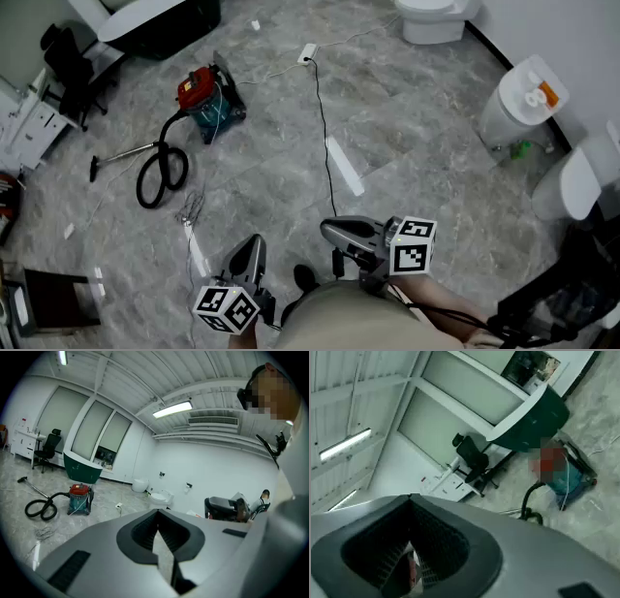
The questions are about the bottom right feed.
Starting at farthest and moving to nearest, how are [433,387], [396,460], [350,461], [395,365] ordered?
1. [396,460]
2. [350,461]
3. [433,387]
4. [395,365]

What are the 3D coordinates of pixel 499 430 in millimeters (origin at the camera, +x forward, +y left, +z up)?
(2629, -586, 695)

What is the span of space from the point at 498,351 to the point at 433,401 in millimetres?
1755

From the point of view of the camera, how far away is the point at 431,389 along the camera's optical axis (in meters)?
2.957

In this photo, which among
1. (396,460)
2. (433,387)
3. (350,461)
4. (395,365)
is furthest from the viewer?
(396,460)

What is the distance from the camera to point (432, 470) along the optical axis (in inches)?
167.78

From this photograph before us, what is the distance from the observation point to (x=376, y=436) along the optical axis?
3741mm

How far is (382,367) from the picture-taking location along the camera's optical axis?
2.046 metres

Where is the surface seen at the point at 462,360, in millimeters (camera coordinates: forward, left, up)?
(2558, -74, 2109)

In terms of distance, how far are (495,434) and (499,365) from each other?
1.269 meters

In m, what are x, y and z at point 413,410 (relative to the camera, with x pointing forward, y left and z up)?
(3.546, 1.249, 1.564)

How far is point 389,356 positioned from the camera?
6.483 ft

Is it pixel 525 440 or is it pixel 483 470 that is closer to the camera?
pixel 525 440

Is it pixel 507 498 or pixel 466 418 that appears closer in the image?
pixel 507 498

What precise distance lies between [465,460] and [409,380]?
214.8 cm

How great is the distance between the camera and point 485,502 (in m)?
2.986

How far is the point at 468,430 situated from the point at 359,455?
119.30 inches

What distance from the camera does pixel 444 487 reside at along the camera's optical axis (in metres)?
3.761

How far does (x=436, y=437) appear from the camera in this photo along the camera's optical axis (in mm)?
3821

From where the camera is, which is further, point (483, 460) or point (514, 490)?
point (483, 460)

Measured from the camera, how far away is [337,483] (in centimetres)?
376.8

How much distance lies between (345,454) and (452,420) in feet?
8.434

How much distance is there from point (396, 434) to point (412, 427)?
54.1 centimetres
